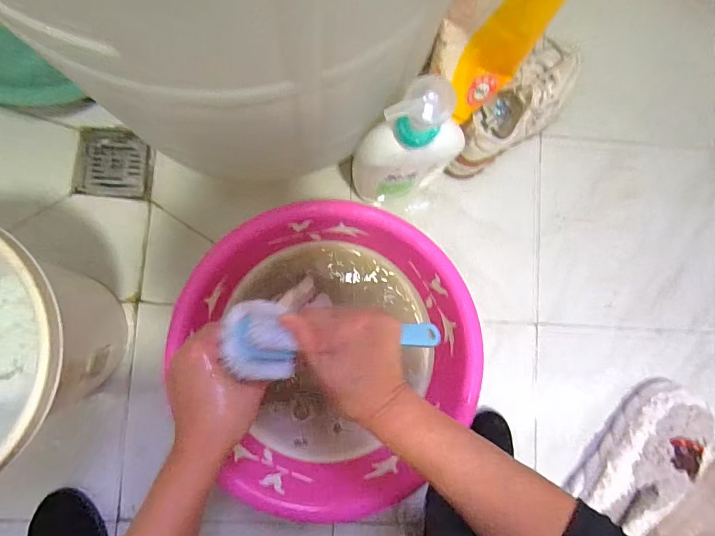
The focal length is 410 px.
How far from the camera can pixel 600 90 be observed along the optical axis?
66.8 cm

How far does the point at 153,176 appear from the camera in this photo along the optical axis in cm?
60.8

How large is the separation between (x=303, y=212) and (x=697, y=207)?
629 mm

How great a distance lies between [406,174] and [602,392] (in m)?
0.47

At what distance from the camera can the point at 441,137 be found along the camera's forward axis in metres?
0.48

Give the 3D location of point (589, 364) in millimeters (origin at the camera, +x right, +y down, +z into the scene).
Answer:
(360, 150, 648)

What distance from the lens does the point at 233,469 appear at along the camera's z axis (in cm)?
45.4

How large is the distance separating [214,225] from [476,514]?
1.597ft

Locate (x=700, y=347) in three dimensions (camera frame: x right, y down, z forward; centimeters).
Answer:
(53.5, 12.4, 65.5)

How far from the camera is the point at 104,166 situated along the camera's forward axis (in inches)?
23.70

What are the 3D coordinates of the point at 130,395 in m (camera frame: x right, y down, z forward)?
(-0.322, 0.181, 0.572)

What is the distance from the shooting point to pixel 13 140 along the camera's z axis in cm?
57.8

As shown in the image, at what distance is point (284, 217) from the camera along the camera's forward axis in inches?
18.70

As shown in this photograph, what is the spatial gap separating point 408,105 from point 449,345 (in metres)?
0.30

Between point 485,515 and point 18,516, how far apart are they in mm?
604

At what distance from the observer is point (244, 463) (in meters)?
0.47

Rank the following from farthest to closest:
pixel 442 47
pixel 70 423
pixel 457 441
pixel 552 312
pixel 552 312, pixel 70 423, pixel 442 47, pixel 457 441

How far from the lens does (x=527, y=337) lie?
63.6 centimetres

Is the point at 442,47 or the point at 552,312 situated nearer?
the point at 442,47

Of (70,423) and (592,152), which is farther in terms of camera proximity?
(592,152)

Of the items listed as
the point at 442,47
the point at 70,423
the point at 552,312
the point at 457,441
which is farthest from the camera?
the point at 552,312

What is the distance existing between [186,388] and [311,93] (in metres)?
0.25
